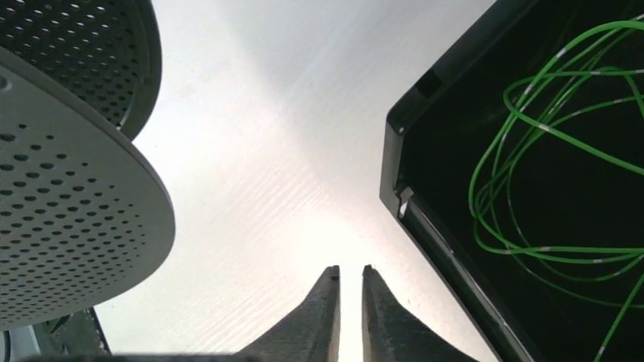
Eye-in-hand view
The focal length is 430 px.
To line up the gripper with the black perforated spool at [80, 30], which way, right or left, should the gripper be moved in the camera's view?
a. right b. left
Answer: b. left
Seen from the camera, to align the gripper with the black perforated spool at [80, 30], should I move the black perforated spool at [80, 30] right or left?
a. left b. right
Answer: b. right
